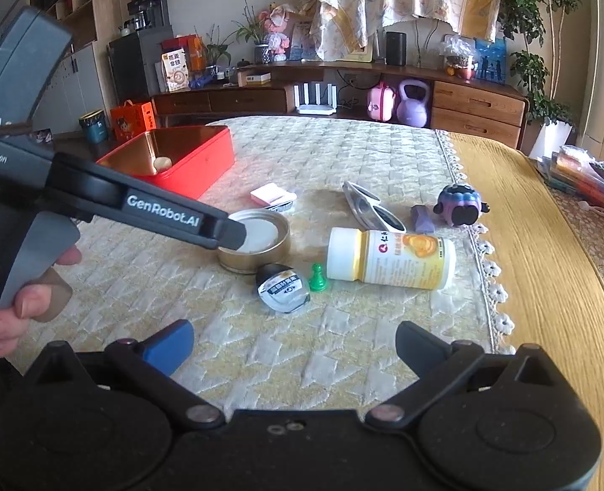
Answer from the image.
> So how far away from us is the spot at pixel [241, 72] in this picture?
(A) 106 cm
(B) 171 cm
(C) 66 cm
B
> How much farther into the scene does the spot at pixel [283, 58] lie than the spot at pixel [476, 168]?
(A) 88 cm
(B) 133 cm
B
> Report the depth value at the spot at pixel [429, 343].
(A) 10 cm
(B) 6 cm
A
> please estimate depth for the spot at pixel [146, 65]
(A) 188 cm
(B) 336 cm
A
